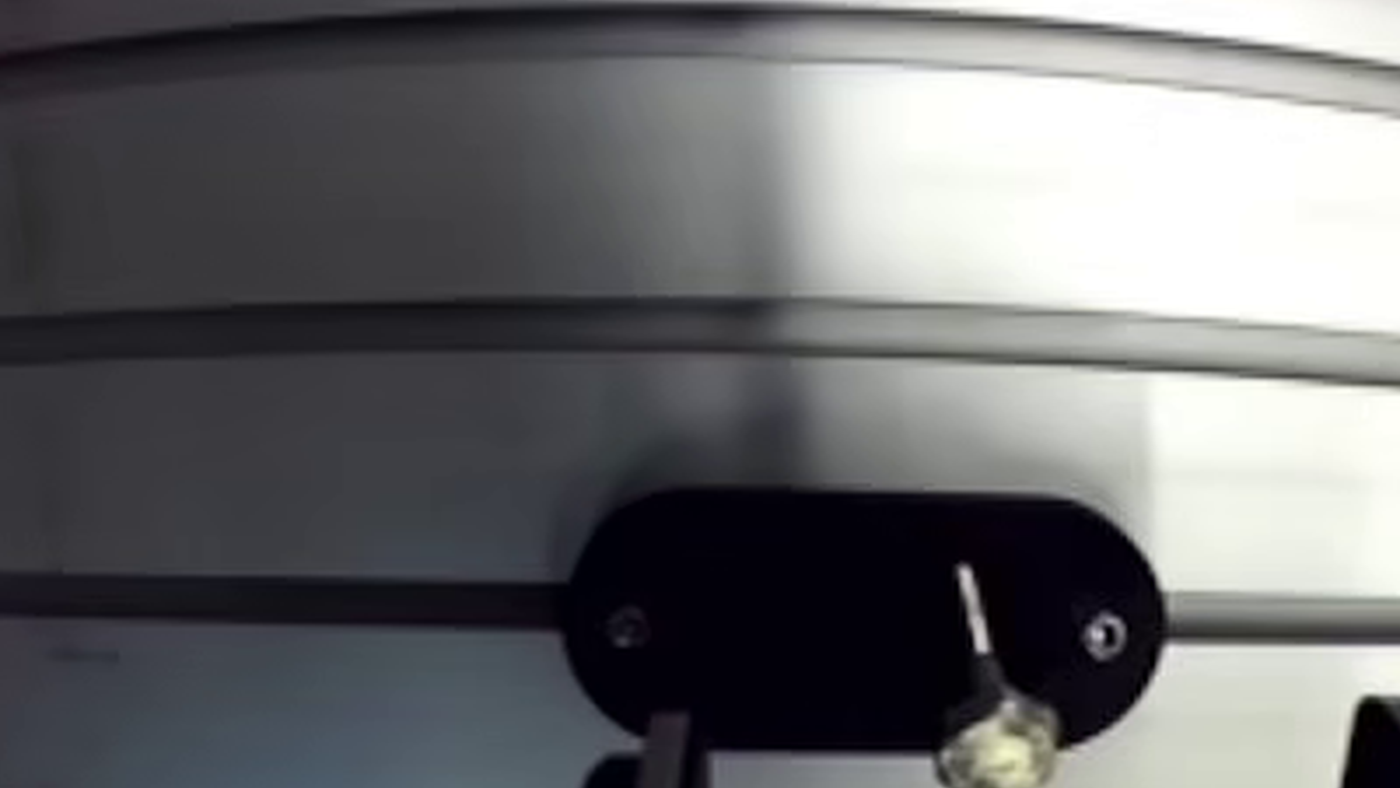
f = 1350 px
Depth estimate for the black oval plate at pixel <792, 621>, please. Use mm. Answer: 225 millimetres
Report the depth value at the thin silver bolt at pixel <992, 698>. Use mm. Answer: 194 millimetres
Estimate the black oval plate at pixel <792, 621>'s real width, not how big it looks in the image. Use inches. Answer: 1.7 inches
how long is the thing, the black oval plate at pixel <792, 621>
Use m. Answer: 0.103 metres
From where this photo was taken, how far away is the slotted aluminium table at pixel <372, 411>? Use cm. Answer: 22.4 centimetres
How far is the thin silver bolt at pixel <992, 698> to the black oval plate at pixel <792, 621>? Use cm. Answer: 4.4 centimetres
